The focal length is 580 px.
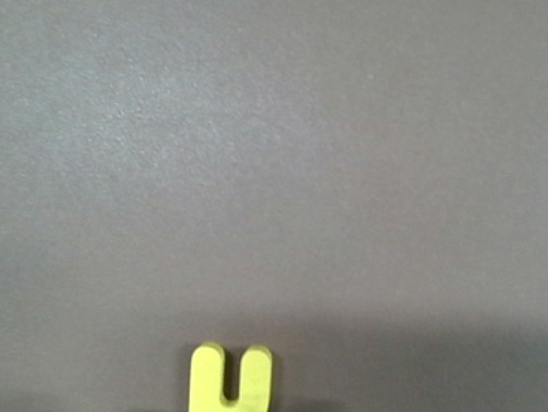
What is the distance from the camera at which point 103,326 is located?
0.586 feet

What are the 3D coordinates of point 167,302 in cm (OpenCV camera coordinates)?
(-3.3, 3.0, 17.8)

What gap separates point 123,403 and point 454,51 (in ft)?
0.49

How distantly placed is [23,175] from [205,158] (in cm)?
5.8

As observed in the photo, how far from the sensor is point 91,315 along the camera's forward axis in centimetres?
17.9

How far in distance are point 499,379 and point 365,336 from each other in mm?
43

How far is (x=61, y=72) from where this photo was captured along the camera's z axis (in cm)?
18.3

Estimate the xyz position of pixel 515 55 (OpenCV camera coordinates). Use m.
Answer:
(0.074, -0.046, 0.175)

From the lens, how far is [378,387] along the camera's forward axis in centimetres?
17.3

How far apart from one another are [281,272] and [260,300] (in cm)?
1.1

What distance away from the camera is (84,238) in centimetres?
18.0

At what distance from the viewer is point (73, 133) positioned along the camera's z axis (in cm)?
18.2

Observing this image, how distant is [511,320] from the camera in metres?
0.17

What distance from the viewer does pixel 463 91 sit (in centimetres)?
17.6

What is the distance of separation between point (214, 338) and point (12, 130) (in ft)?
0.30

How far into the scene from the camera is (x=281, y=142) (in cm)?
17.8

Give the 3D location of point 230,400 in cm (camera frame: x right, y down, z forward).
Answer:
(-1.3, 5.9, 17.3)

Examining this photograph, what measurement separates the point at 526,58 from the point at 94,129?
13.4cm
